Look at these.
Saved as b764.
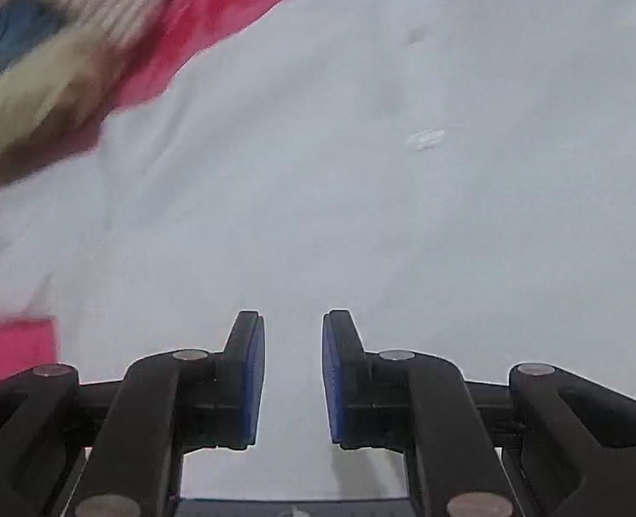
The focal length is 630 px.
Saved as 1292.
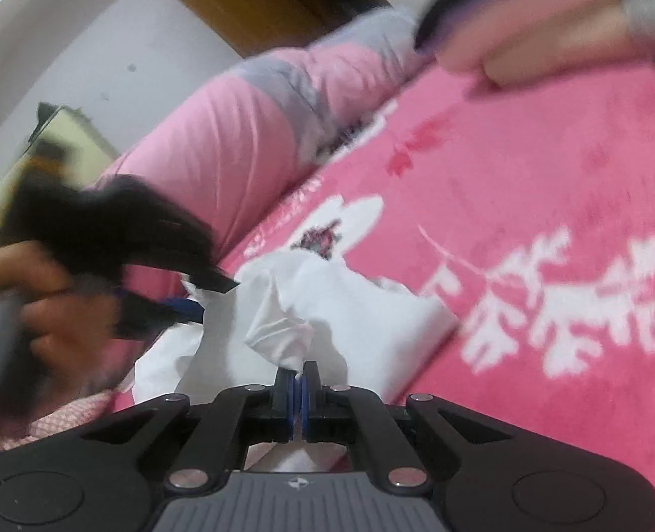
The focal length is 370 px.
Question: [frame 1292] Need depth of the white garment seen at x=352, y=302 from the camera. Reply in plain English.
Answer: The photo places the white garment seen at x=352, y=302 at a depth of 0.172 m.

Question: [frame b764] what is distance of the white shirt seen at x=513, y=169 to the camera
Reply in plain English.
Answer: The z-distance from the camera to the white shirt seen at x=513, y=169 is 0.249 m.

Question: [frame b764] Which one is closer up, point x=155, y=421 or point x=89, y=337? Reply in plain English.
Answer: Weighing point x=155, y=421 against point x=89, y=337 for camera distance, the nearer is point x=155, y=421.

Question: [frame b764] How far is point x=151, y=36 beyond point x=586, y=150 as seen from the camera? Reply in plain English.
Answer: Behind point x=586, y=150, at a greater camera distance, sits point x=151, y=36, by 0.262 m.

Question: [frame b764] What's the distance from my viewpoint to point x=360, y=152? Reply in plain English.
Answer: The z-distance from the camera to point x=360, y=152 is 0.299 m.

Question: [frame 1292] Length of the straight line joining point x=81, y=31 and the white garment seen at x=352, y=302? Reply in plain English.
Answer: The Euclidean distance from point x=81, y=31 to the white garment seen at x=352, y=302 measures 2.920 m.

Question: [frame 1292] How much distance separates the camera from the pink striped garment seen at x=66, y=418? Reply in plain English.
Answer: The camera is separated from the pink striped garment seen at x=66, y=418 by 0.444 m.

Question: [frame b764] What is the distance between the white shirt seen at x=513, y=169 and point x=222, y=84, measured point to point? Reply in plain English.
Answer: The distance of the white shirt seen at x=513, y=169 from point x=222, y=84 is about 0.196 m.

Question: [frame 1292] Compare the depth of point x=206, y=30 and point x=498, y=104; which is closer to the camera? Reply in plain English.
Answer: Between point x=498, y=104 and point x=206, y=30, the nearer to the camera turns out to be point x=498, y=104.

